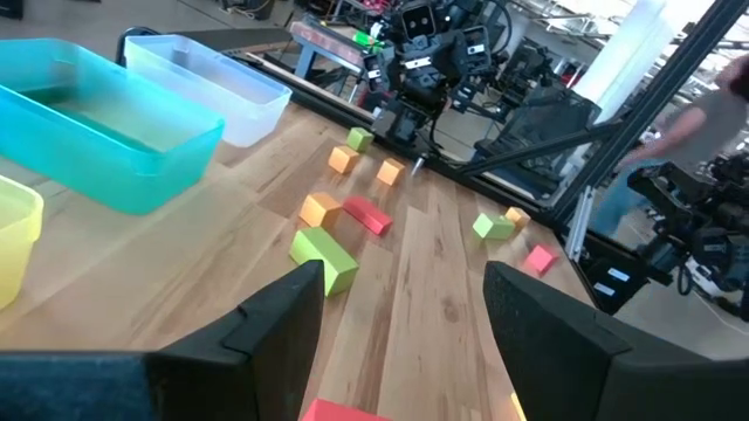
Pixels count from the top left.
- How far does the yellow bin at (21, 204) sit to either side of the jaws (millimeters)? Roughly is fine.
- 206 mm to the left.
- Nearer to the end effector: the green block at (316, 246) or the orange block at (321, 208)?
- The green block.
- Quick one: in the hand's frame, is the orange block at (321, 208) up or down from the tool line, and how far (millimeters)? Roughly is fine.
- 76 mm down.
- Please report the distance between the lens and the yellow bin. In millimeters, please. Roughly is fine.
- 206 mm.
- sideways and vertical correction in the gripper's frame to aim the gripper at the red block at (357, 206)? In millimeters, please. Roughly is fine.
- 36 mm to the left; 97 mm down.
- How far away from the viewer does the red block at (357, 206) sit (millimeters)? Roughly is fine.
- 471 mm.
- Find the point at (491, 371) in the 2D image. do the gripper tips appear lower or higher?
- Higher.
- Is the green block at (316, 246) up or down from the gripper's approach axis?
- Down.
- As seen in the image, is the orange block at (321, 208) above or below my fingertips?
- Above.
